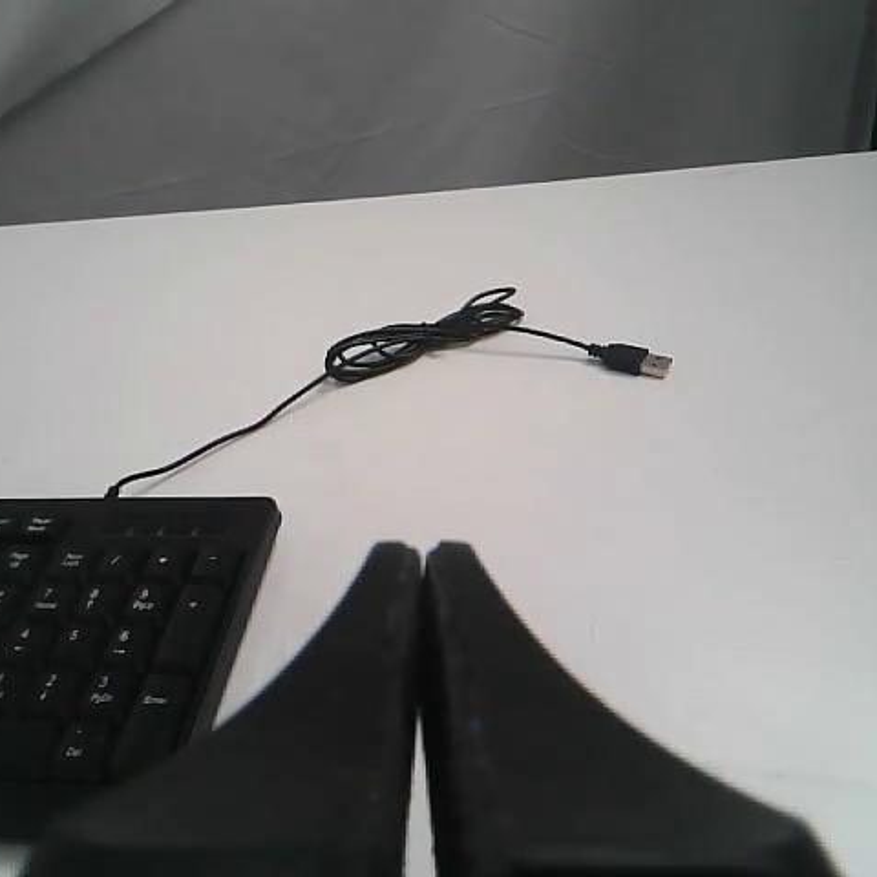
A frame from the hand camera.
lateral gap from the fingertips to the keyboard located at (30,638) - left by 5 inches
remaining stroke from the gripper tips to the keyboard located at (30,638) - 7 inches
